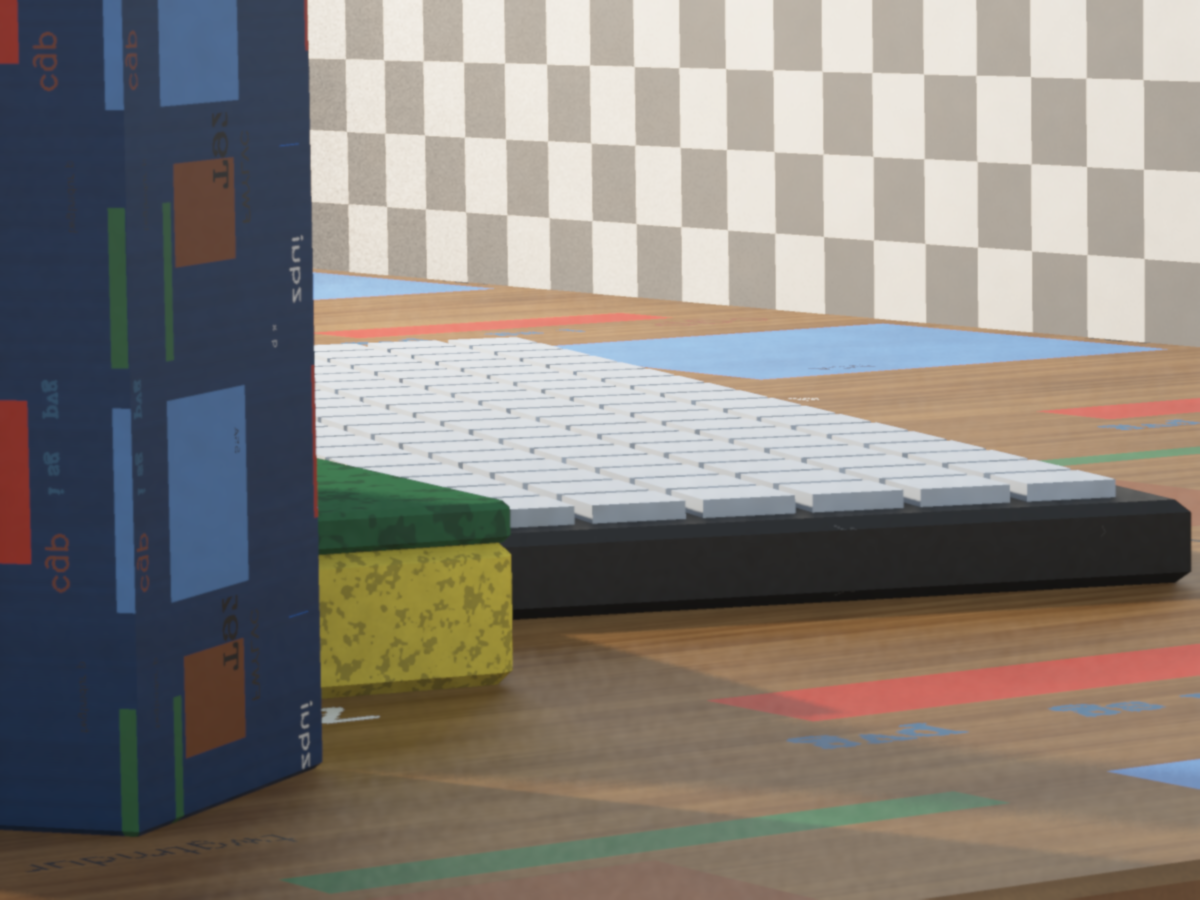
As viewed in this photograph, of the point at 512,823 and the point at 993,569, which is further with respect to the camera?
the point at 993,569

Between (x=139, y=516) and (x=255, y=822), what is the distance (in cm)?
4.3

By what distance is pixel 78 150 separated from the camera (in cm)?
64.6

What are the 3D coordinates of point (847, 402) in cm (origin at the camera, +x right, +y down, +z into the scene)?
(5.7, -1.1, 122.4)

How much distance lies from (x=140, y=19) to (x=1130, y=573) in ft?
0.94

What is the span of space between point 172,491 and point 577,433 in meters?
0.33

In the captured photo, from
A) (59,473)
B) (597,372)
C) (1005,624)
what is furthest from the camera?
(597,372)

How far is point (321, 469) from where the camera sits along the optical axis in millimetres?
826

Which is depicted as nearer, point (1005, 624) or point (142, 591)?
point (142, 591)

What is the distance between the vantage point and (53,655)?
0.65 m

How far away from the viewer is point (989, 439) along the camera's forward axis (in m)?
1.13

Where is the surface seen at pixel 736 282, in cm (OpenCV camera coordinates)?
(3.9, -4.8, 153.3)

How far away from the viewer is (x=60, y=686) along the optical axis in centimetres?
65.4

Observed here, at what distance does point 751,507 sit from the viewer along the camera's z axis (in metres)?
0.87

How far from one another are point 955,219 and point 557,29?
0.654 ft

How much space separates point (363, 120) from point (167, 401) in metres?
1.04

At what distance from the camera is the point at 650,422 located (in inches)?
39.82

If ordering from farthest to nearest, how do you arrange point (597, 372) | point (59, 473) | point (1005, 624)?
point (597, 372) → point (1005, 624) → point (59, 473)

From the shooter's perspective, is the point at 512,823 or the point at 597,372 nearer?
the point at 512,823

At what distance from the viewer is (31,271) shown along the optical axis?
650 millimetres

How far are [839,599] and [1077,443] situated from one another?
0.863ft

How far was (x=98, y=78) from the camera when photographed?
0.64 metres

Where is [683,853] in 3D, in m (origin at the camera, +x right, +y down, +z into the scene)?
(0.010, 0.048, 0.637)
